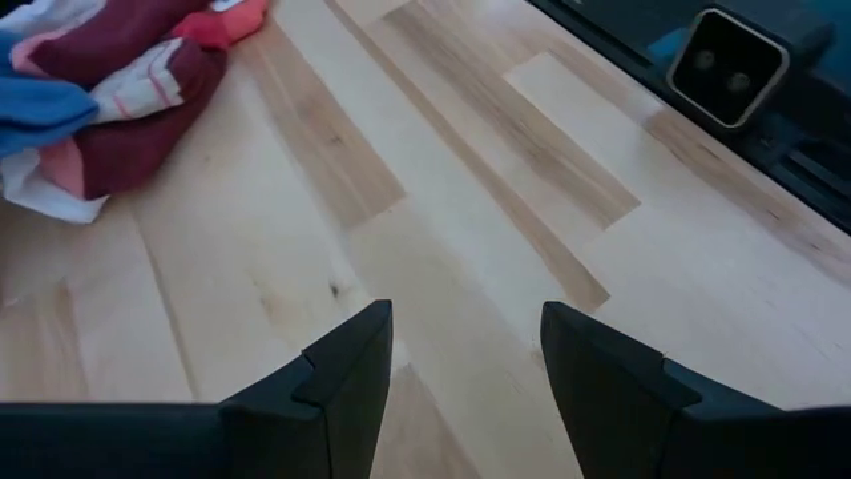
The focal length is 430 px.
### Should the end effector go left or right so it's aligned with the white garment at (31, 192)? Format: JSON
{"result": "left"}

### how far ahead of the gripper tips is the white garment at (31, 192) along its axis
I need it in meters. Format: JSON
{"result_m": 0.123}

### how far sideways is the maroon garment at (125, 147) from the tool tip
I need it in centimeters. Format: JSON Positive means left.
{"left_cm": 18.1}

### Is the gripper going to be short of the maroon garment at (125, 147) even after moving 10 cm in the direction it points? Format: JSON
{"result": true}

